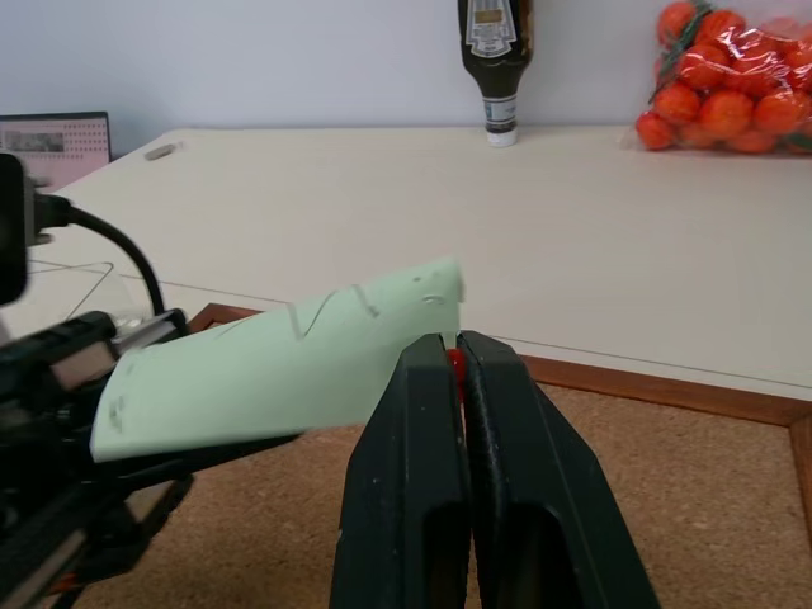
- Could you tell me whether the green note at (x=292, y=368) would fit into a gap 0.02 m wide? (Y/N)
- N.
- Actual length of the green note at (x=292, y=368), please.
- 0.093 m.
